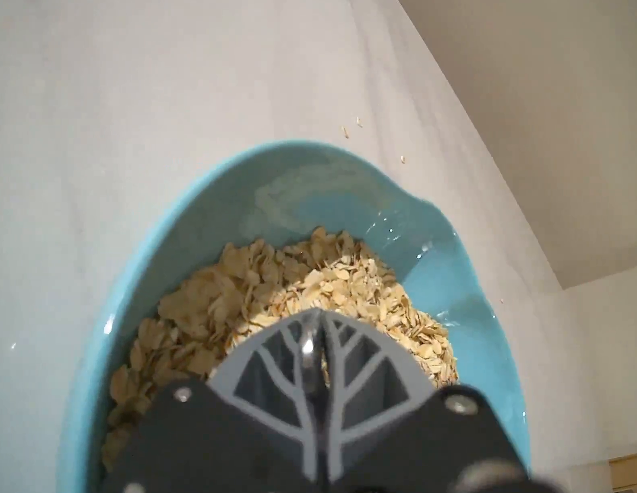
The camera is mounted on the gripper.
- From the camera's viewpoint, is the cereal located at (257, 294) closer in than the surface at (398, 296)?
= yes
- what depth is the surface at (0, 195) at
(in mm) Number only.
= 91
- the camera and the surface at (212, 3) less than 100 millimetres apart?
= no
